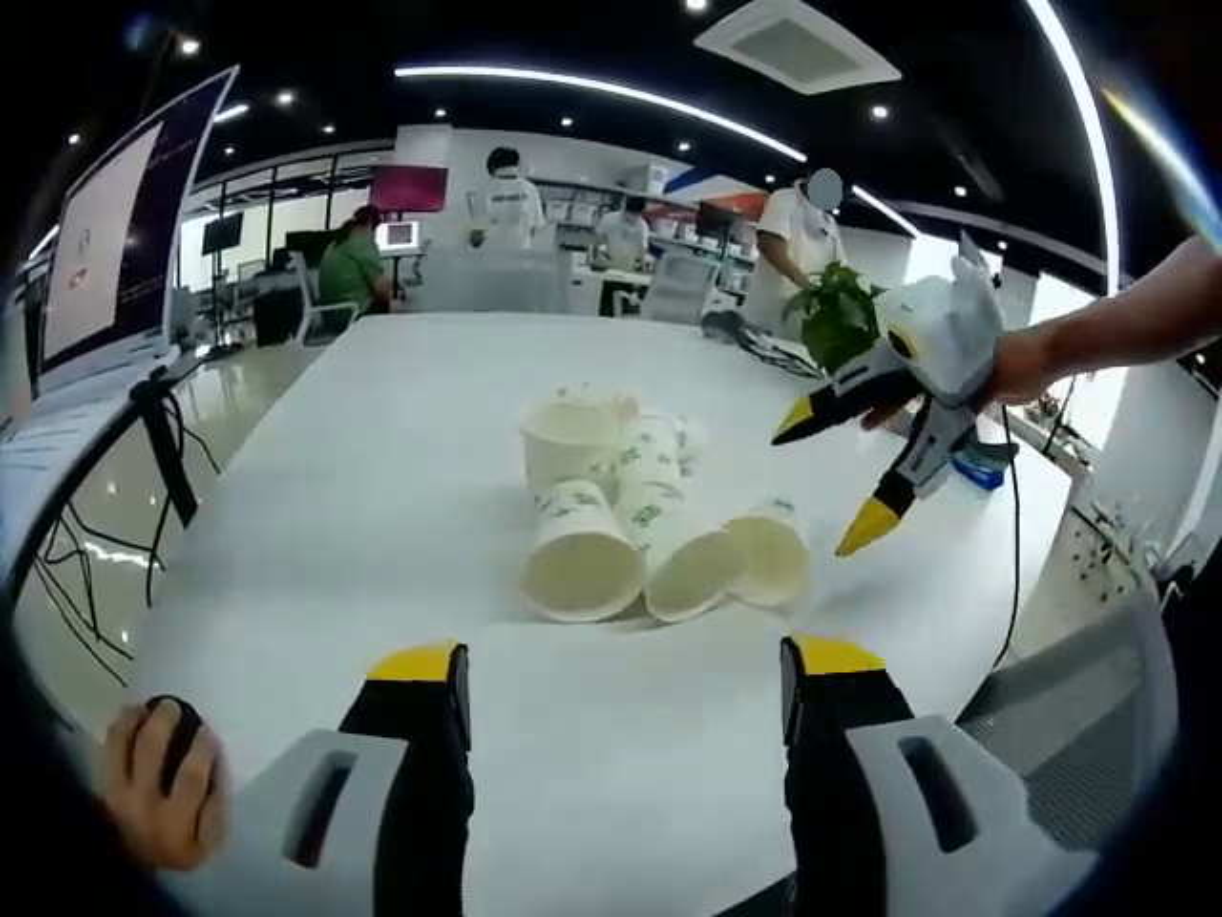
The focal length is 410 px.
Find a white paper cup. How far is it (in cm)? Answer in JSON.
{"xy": [694, 564], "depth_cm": 24.0}
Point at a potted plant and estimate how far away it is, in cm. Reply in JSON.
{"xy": [833, 306], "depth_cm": 70.9}
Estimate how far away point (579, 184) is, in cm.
440.5
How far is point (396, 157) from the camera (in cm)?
316.4
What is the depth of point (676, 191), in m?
4.99
